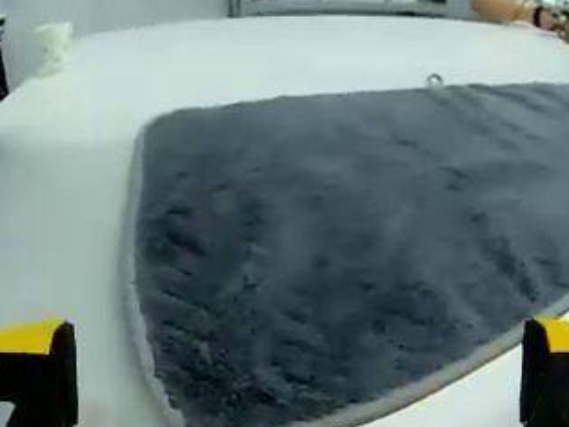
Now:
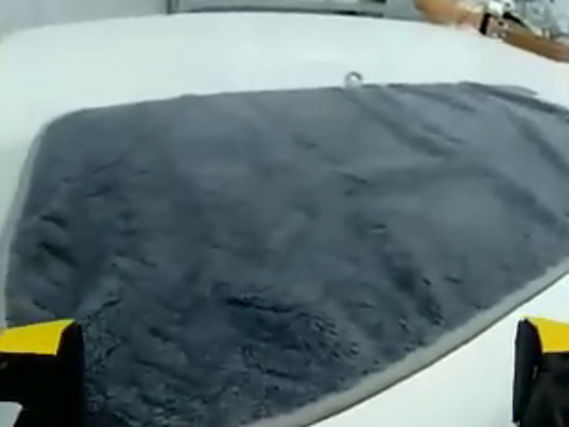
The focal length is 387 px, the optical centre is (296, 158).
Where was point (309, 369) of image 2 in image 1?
[434, 342]
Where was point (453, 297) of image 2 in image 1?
[546, 278]
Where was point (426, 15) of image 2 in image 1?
[483, 15]
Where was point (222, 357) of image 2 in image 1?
[357, 333]
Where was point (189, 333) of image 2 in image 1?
[324, 313]
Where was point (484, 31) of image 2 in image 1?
[541, 28]
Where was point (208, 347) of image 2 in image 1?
[342, 326]
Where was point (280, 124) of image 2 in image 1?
[375, 123]
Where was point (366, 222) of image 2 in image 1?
[467, 213]
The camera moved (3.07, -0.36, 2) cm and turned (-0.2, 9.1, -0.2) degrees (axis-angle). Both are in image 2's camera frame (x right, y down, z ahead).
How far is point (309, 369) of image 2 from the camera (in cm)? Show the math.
Match in image 1: (434, 342)
Lens distortion: too large to triangulate
Estimated depth ≈ 13.2 cm
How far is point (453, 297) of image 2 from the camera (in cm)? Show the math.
Match in image 1: (546, 278)
Lens distortion: too large to triangulate
Estimated depth ≈ 17.3 cm
